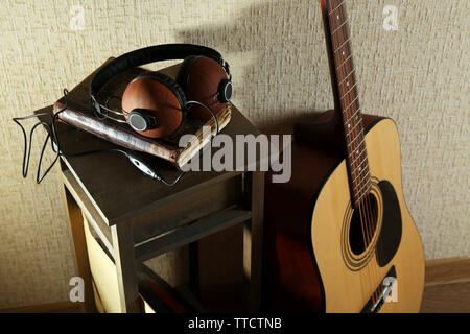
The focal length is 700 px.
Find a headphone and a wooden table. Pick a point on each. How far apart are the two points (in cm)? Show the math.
Headphone: pixel (165, 92), depth ~ 89.0 cm
Wooden table: pixel (157, 208), depth ~ 91.0 cm
Offset across the image ~ 14.9 cm
Depth offset = 91.0 - 89.0 = 2.0 cm
Straight-line distance = sqrt(offset across the image**2 + depth offset**2) = sqrt(14.9**2 + 2.0**2) = 15.0 cm
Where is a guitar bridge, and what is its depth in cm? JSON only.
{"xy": [380, 293], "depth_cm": 123.2}
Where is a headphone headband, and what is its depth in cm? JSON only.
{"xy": [149, 58], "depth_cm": 103.4}
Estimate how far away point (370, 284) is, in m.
1.212
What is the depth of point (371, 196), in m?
1.187
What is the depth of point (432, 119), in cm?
134.0
